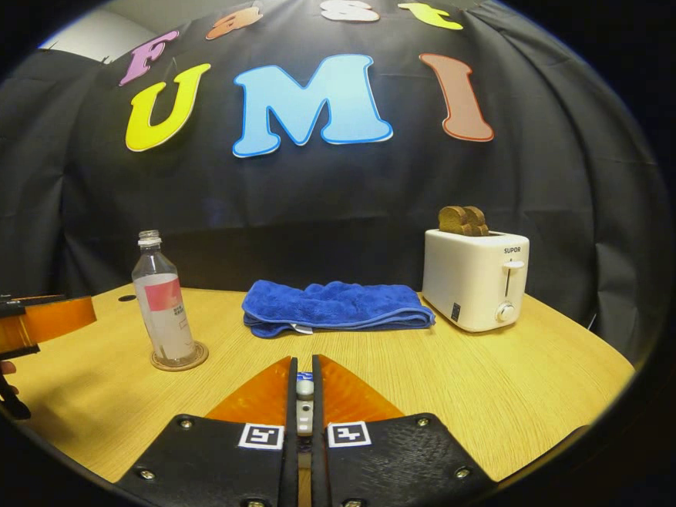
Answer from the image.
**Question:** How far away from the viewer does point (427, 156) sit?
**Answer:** In this image, the depth of point (427, 156) is roughly 518 mm.

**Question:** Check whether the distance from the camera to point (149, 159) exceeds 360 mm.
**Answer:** Yes.

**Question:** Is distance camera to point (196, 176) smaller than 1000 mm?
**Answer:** Yes.

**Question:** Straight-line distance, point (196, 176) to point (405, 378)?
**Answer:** The real-world distance between point (196, 176) and point (405, 378) is approximately 651 mm.

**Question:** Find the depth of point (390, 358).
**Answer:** The estimated depth of point (390, 358) from the camera is 291 mm.

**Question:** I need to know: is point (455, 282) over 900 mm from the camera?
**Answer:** No.

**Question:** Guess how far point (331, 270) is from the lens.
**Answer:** Seen from the camera, point (331, 270) lies at a depth of 570 mm.

